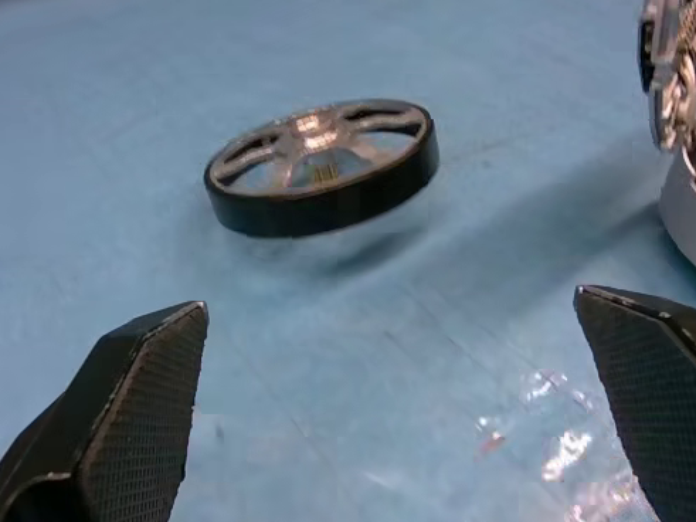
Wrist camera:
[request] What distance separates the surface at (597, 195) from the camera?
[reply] 220 mm
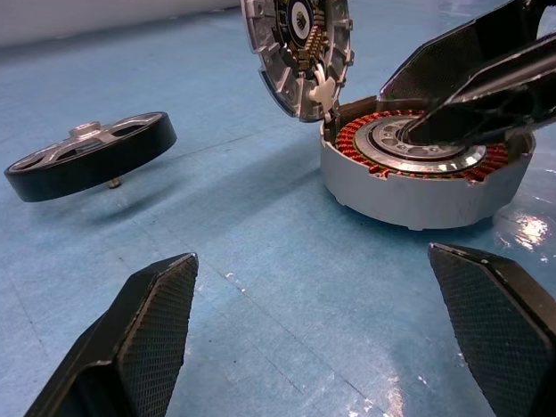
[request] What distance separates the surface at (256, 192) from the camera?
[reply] 192 mm
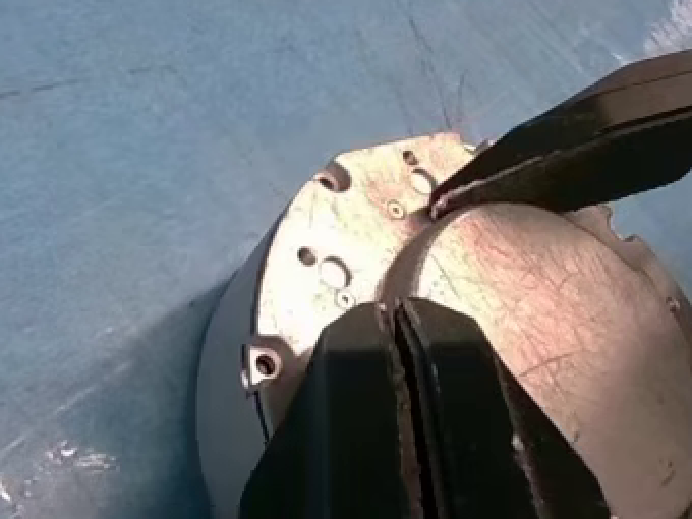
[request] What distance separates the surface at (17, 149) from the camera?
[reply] 147 mm
